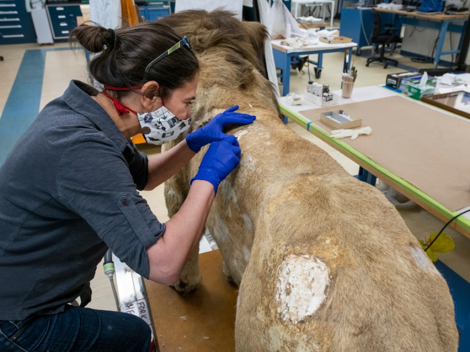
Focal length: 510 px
- Is the white latex glove on table located at column 350, row 133 nearer to the camera than the face mask located at column 153, row 121, or the other way round?
[A] the face mask [B] the white latex glove on table
- [A] the face mask
- What's the real length of the face mask located at column 153, row 121, longest dimension?
[A] 0.42 m [B] 0.23 m
- [B] 0.23 m
- dist the face mask located at column 153, row 121 to the safety glasses on head located at column 167, row 54?
[A] 0.09 m [B] 0.45 m [C] 0.99 m [D] 0.20 m
- [D] 0.20 m
